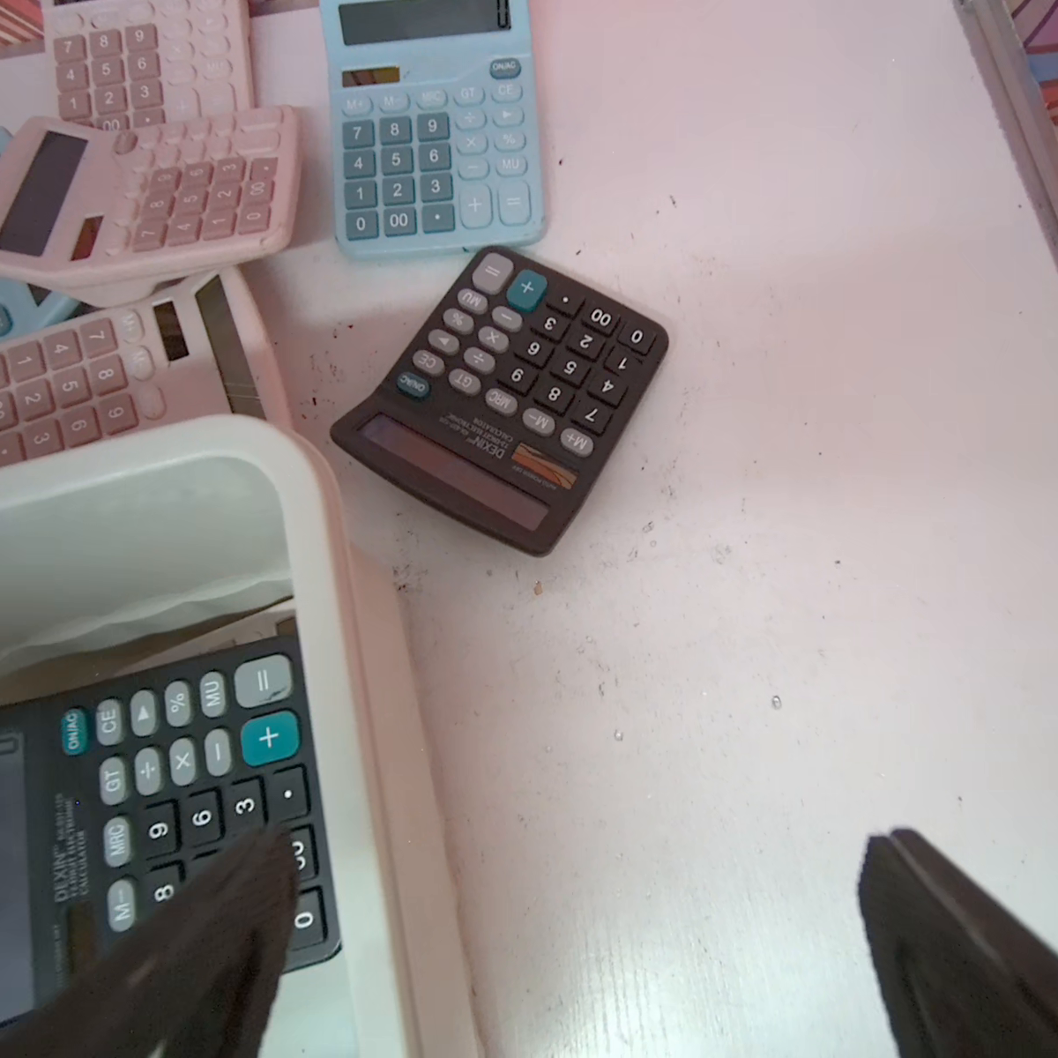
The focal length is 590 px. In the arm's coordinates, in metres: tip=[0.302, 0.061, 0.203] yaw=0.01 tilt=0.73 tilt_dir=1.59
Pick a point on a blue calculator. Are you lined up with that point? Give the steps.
Blue calculator: pixel (433, 127)
Where the gripper would land if lowered vertically: (597, 756)
Gap right in the image ~ -0.094 m
Gap up in the image ~ 0.317 m
Image right, in the arm's axes = (cos(yaw), sin(yaw)) = (cos(0.01), sin(0.01)) = (1.000, 0.010)
Image up, in the arm's axes = (-sin(yaw), cos(yaw)) = (-0.010, 1.000)
Move = gap right * image right + gap up * image up = -0.094 * (1.000, 0.010) + 0.317 * (-0.010, 1.000) = (-0.097, 0.316) m
New position = tip + move = (0.302, 0.061) + (-0.097, 0.316) = (0.205, 0.377) m
Distance to move = sqrt((-0.097)**2 + 0.316**2) = 0.331 m
Lined up (within 0.02 m)? 0.331 >= 0.02, so no
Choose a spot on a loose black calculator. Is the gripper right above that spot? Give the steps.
Loose black calculator: pixel (506, 402)
Where the gripper would land if lowered vertically: (597, 756)
Gap right in the image ~ -0.045 m
Gap up in the image ~ 0.158 m
Image right, in the arm's axes = (cos(yaw), sin(yaw)) = (cos(0.01), sin(0.01)) = (1.000, 0.010)
Image up, in the arm's axes = (-sin(yaw), cos(yaw)) = (-0.010, 1.000)
Move = gap right * image right + gap up * image up = -0.045 * (1.000, 0.010) + 0.158 * (-0.010, 1.000) = (-0.047, 0.158) m
New position = tip + move = (0.302, 0.061) + (-0.047, 0.158) = (0.255, 0.219) m
Distance to move = sqrt((-0.047)**2 + 0.158**2) = 0.165 m
Lined up (within 0.02 m)? 0.165 >= 0.02, so no
